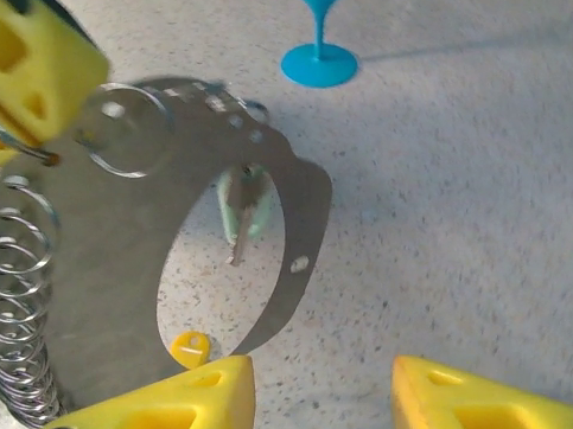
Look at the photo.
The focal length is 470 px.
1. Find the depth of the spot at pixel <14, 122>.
about 0.114 m
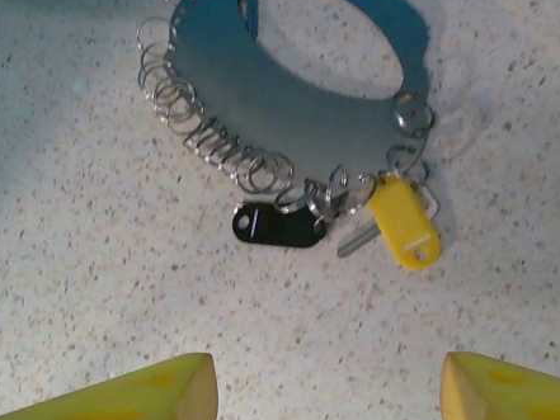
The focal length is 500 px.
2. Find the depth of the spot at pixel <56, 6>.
about 0.339 m
